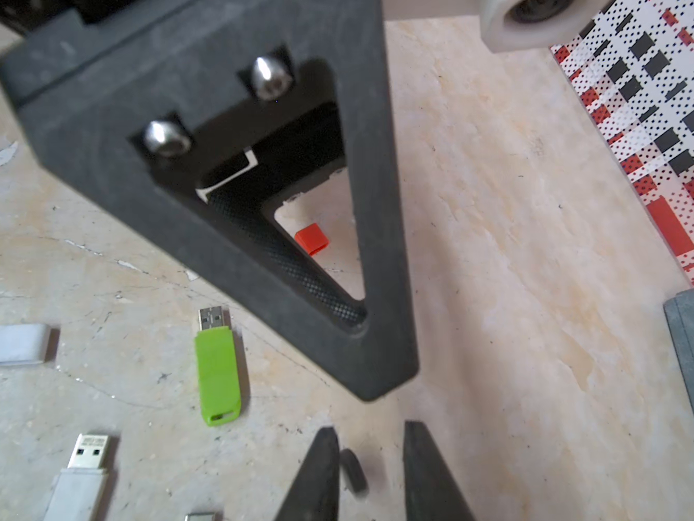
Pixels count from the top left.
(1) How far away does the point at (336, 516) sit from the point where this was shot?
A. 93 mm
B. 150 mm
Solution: A
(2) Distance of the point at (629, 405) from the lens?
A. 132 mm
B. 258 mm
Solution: B
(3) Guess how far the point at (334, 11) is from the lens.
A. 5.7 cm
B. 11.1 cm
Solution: A
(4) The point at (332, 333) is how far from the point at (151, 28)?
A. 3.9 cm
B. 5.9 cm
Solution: B
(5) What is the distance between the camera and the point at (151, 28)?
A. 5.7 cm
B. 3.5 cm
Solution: A
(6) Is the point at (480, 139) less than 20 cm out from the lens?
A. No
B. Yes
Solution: A
